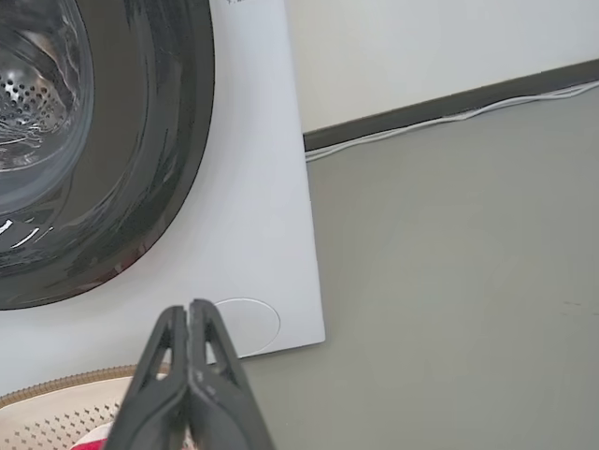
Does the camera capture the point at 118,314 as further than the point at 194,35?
Yes

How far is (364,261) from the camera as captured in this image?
0.722 meters

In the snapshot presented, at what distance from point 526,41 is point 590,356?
540mm

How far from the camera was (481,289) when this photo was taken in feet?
2.135

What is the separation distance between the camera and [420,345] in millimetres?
596

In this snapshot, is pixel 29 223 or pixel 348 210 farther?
pixel 348 210

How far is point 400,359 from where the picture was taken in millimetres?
584

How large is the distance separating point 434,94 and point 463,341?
468mm

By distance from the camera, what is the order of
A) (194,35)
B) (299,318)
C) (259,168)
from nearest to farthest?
(194,35)
(259,168)
(299,318)

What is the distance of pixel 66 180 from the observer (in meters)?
0.357

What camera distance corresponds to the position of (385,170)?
0.895 metres

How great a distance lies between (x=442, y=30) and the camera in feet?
2.689

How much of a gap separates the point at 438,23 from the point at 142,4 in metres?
0.630

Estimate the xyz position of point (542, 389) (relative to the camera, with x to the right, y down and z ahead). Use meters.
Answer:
(0.244, 0.170, 0.534)

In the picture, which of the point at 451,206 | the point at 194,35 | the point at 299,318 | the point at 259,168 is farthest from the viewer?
the point at 451,206

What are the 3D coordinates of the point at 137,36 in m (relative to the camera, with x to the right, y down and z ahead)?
(-0.110, -0.131, 0.305)

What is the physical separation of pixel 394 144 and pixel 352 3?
0.937ft

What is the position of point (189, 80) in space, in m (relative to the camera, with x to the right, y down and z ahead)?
(-0.079, -0.106, 0.331)

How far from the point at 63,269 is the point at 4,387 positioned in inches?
10.03

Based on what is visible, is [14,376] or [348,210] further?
[348,210]

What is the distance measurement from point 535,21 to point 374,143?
30.9 centimetres

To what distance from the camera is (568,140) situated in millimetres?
860

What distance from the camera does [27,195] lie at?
0.372 metres
